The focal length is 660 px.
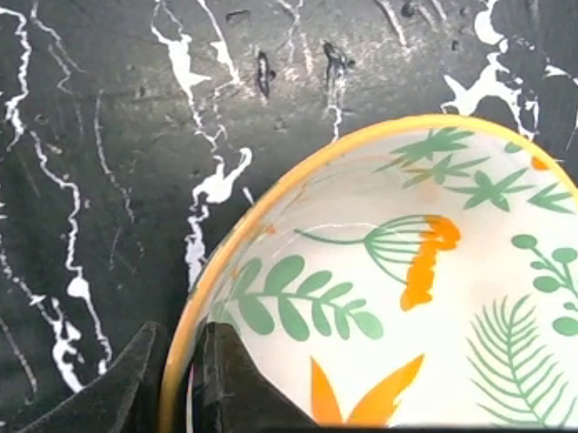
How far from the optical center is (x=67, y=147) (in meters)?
0.20

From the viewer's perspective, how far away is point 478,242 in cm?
17.9

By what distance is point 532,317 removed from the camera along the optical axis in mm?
179

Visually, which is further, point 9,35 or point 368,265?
point 9,35

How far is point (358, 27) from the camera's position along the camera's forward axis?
0.20 m

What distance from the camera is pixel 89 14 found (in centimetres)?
20.1

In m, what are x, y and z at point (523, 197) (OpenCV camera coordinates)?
(0.058, -0.004, 0.169)

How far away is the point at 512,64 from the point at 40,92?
144 mm

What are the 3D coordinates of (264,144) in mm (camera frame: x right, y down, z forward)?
(-8, -22, 205)

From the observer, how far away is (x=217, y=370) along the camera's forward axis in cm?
10.7

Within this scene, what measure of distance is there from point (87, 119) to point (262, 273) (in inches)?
3.16

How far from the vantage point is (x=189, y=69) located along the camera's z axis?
203 millimetres

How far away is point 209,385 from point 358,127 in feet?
0.40

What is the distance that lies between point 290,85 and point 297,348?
80mm

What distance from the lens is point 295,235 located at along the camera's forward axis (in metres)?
0.17

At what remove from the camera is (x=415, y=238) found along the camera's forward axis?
17.9 centimetres

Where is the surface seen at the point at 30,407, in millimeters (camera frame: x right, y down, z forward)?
(-88, 65, 212)

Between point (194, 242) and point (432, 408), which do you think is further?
point (194, 242)

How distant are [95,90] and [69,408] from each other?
136 mm

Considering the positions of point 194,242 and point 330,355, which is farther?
point 194,242
